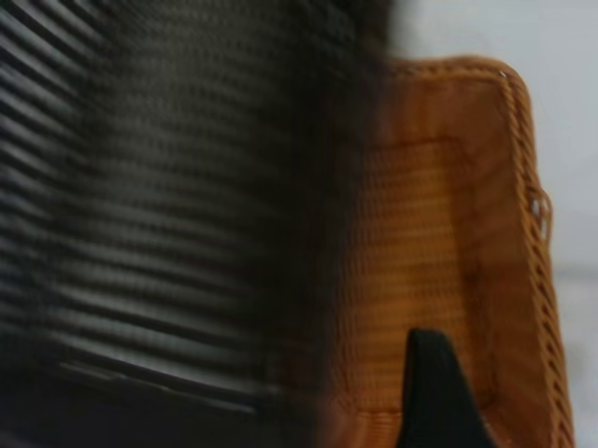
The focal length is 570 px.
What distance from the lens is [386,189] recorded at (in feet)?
1.56

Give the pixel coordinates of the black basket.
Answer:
(160, 206)

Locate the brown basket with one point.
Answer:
(440, 233)

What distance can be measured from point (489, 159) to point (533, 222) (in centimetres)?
6.9

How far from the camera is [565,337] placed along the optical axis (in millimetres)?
459

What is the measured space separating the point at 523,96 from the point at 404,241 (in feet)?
0.48

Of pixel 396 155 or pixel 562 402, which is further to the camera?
pixel 396 155

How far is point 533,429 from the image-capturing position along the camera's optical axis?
1.261 ft

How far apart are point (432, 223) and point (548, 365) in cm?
14.6

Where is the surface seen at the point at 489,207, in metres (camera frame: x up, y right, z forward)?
(0.017, 0.137, 0.429)

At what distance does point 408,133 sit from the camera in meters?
0.47

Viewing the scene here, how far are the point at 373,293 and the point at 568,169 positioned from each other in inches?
7.26

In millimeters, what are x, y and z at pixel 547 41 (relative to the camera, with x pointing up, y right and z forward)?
(155, 197, 471)

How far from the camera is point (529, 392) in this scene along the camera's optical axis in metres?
0.39

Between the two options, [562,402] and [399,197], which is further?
[399,197]

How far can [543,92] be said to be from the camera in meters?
0.47

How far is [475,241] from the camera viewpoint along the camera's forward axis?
17.84 inches

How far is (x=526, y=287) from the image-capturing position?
383mm
